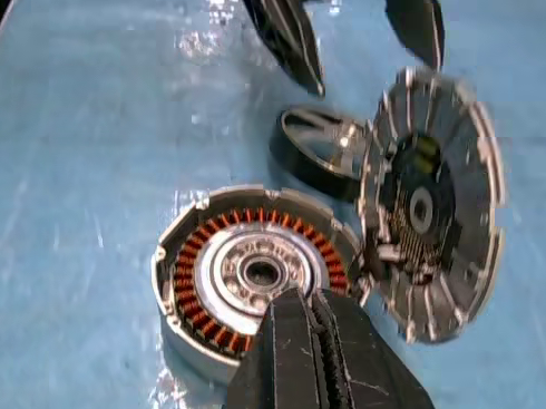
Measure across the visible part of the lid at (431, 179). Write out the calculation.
Actual size ≈ 8.6 cm
Opposite edges: (425, 341), (436, 73)
Apparent size = √((436 - 425)² + (341 - 73)²) = 268 px
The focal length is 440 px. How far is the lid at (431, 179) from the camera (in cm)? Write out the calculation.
Depth = focal length × actual size / apparent size = 440 × 8.6 / 268 = 14.1 cm
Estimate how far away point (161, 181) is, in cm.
25.8
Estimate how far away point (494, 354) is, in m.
0.214
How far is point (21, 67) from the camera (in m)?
0.312
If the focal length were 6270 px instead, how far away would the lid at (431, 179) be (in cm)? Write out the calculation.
Depth = focal length × actual size / apparent size = 6270 × 8.6 / 268 = 201.2 cm
